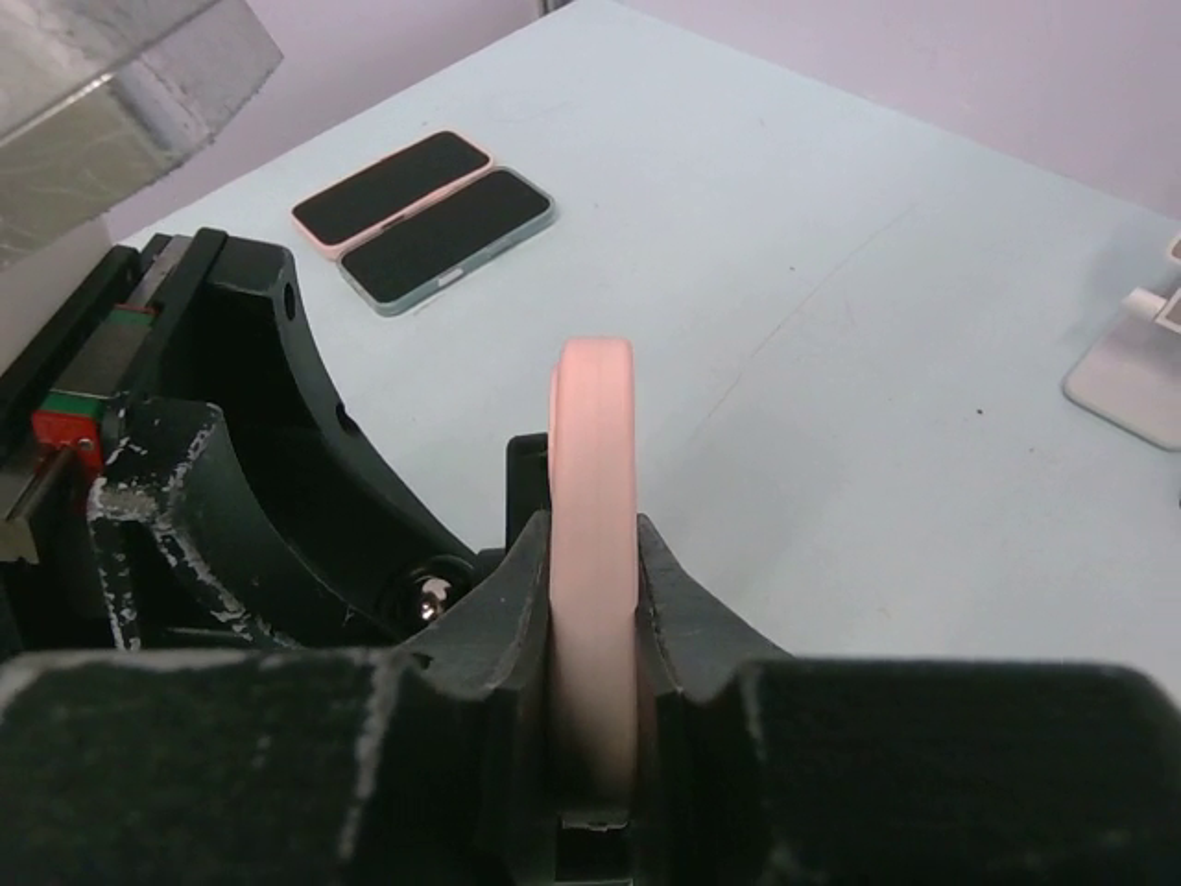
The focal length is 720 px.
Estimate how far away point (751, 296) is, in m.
0.463
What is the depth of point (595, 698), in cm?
9.7
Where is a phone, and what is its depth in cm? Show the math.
Pixel: (379, 194)
Edge pixels: (308, 236), (470, 144)
Apparent span = √((470 - 308)² + (236 - 144)²) = 186 px
Real span ≈ 14.6 cm
Depth = focal length × real span / apparent span = 720 × 14.6 / 186 = 56.5 cm
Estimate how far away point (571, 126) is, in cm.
58.9
